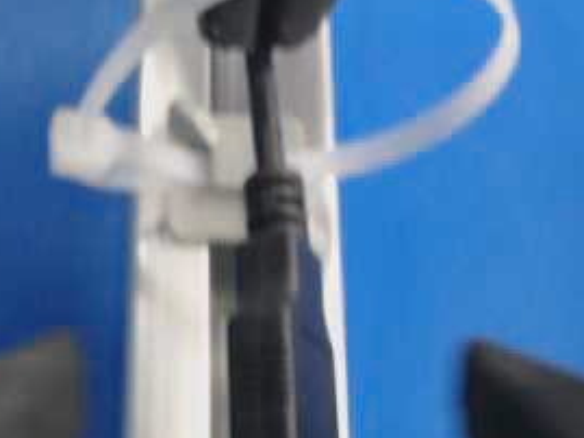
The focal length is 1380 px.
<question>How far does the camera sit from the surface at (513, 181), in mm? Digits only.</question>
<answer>240</answer>
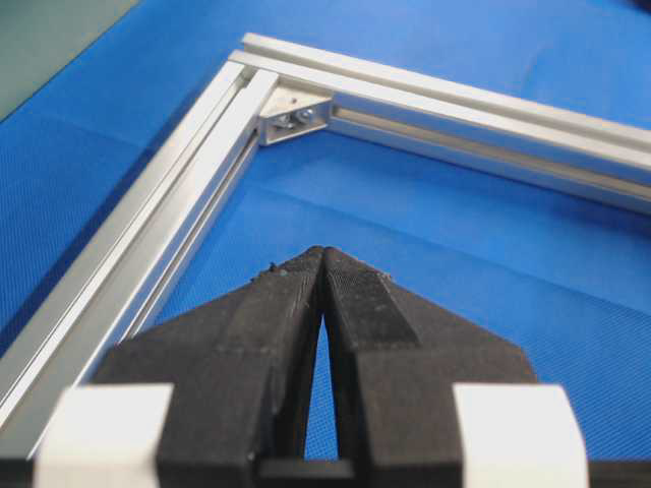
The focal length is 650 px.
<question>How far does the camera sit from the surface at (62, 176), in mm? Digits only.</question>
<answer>328</answer>
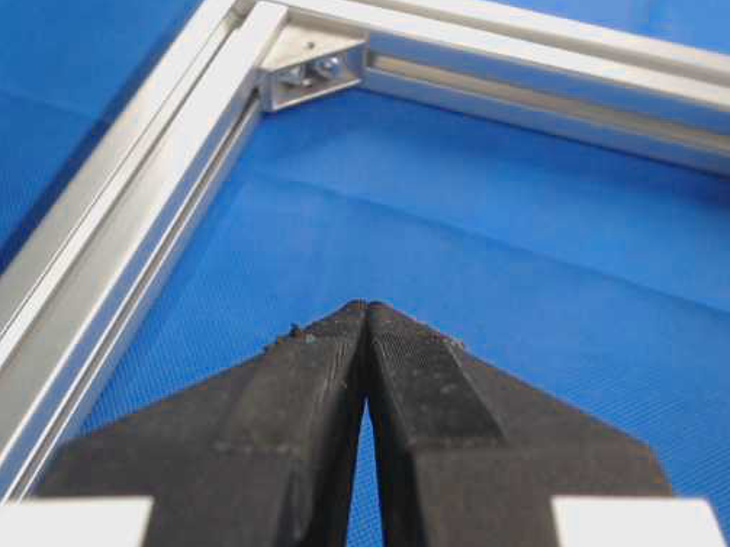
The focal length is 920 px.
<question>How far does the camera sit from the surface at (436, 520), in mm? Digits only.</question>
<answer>67</answer>
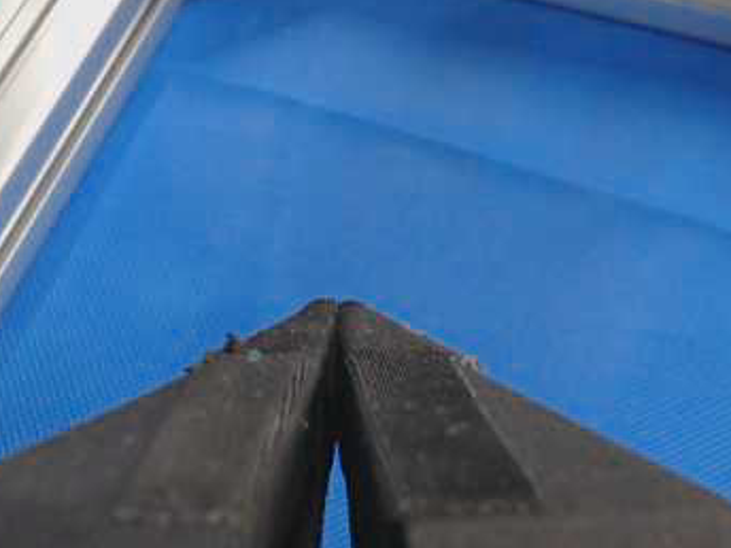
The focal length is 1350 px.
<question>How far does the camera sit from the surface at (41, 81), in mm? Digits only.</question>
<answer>290</answer>
